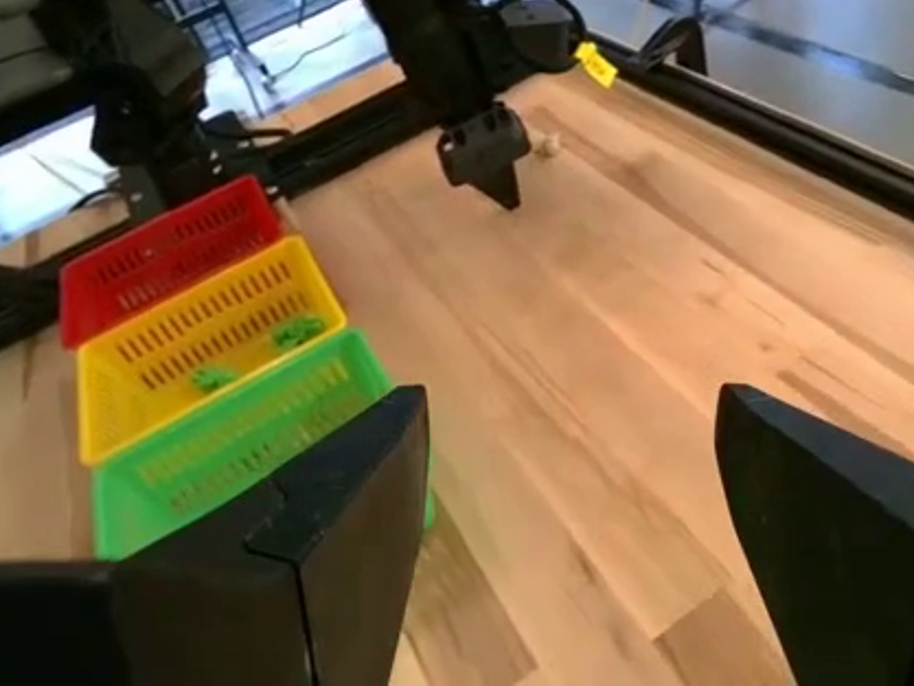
(1) Is the green tray at column 211, row 454 at a distance of less than 0.21 meters from the tips of the gripper fingers? Write 1 for yes and 0 for no.
Solution: 0
(2) Give the horizontal offset in the image from the fingertips to the yellow tray at column 207, row 332.
Solution: 0.215 meters left
(3) How far does the hand need to go straight ahead to be even with the yellow tray at column 207, row 332?
Solution: ~0.332 meters
